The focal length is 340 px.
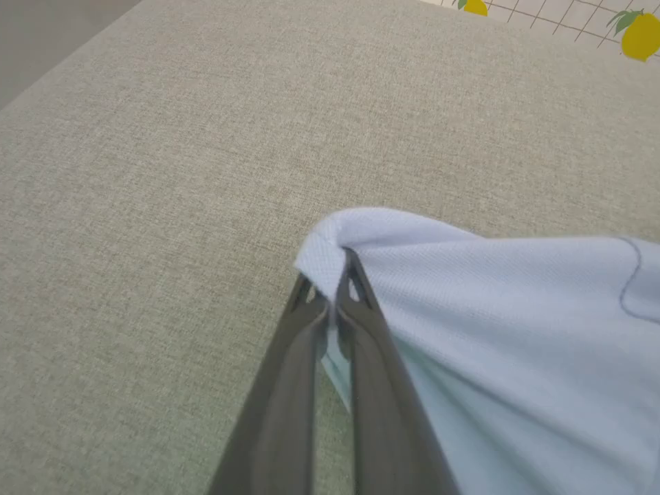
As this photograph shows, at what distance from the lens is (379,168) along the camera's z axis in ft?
0.612

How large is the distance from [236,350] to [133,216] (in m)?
0.088

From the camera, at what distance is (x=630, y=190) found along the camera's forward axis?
0.194m

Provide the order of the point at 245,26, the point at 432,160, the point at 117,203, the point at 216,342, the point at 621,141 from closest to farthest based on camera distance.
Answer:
the point at 216,342
the point at 117,203
the point at 432,160
the point at 621,141
the point at 245,26

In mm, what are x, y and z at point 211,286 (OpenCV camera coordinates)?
(-53, 17, 149)

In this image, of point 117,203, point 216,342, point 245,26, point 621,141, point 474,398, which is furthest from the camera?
point 245,26

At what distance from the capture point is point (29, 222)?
0.530 feet

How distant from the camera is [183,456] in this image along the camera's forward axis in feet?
0.399

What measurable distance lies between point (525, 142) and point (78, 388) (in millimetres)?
263

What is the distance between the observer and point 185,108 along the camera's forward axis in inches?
8.03

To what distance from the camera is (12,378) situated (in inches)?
5.05

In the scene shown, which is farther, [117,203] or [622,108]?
[622,108]

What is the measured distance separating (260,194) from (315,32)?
16.6cm

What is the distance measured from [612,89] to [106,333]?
1.196 ft

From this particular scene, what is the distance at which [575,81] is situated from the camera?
0.249m

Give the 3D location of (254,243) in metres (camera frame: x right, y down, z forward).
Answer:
(-0.036, -0.002, 0.160)

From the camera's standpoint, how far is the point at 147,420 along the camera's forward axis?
0.125 m

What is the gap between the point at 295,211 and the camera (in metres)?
0.169

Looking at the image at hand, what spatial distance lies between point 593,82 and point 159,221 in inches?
12.69

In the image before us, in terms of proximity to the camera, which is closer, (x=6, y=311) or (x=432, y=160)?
(x=6, y=311)

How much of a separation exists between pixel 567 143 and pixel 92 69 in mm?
330

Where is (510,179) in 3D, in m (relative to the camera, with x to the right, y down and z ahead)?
(0.102, -0.039, 0.190)

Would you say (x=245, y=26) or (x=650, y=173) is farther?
(x=245, y=26)
